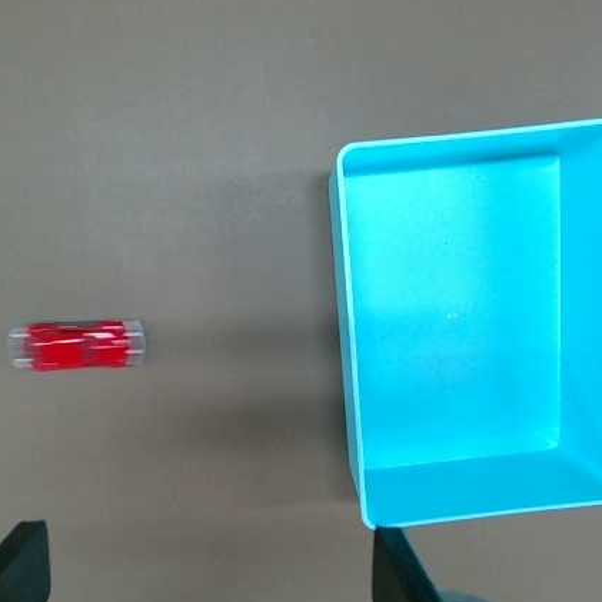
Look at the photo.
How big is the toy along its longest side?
about 13.4cm
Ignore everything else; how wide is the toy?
about 4.5cm
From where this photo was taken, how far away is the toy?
about 52.6cm
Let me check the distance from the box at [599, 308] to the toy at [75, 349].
about 48.5cm
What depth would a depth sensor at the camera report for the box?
about 49.7cm
